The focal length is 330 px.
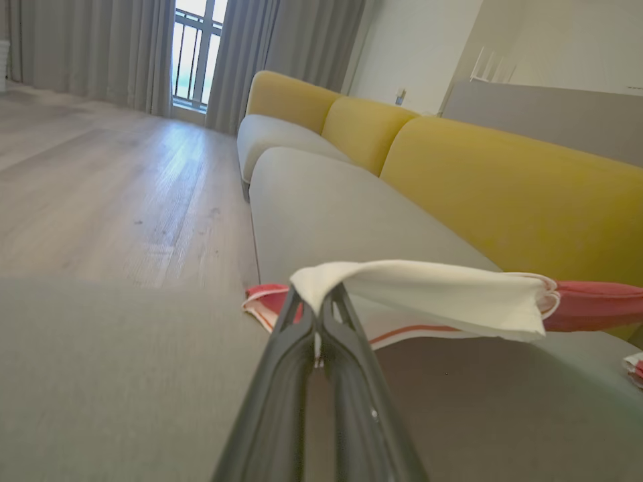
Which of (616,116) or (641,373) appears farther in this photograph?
(616,116)

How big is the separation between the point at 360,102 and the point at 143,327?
218.7cm

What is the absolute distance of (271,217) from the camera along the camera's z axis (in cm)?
90.4

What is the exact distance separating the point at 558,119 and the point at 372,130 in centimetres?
87.8

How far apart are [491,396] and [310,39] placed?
11.742ft

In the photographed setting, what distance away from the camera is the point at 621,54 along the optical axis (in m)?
1.221

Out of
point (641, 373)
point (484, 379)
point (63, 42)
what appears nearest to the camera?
point (484, 379)

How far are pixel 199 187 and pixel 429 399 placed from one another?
1.652 meters

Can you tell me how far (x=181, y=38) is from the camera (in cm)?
307.2

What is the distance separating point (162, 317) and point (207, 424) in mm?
123

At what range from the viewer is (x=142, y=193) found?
4.676 feet

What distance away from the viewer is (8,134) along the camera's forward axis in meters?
1.580

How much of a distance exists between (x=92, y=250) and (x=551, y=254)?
1245mm

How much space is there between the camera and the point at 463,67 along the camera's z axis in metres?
1.738

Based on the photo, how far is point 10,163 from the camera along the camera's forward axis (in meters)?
1.304

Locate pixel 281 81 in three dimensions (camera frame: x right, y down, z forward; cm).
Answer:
(-30.5, -121.7, 252.7)

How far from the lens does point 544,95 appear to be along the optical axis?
122.2cm

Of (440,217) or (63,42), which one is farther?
(63,42)

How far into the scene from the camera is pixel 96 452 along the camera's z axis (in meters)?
0.174

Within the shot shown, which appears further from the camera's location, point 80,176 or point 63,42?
point 63,42

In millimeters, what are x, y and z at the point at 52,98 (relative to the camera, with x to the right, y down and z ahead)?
(-2153, -1145, 2539)

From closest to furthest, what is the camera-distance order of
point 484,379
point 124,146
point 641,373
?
point 484,379, point 641,373, point 124,146

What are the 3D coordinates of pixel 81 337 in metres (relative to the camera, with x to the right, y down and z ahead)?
(-0.191, 0.077, 0.248)
